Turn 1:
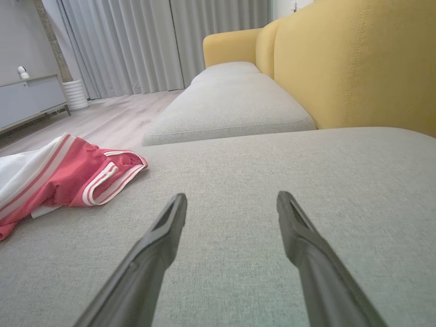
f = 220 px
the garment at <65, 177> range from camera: 28.4 cm.
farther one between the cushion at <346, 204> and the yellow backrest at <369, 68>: The yellow backrest.
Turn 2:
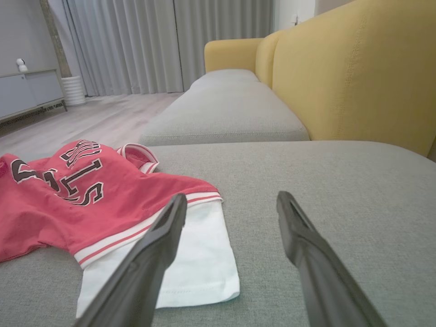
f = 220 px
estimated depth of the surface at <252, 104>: 90.7 cm.
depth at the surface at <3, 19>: 252.7 cm.
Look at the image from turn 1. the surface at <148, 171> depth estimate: 36.0 cm.
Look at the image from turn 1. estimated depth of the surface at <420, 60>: 49.9 cm.
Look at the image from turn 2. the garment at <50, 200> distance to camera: 26.9 cm.
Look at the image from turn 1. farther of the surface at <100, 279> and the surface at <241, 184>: The surface at <241, 184>.
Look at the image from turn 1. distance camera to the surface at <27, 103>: 236.2 cm.
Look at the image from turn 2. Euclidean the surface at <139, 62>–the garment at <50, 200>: 397.5 cm.
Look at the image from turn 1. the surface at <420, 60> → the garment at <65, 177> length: 73.9 cm.
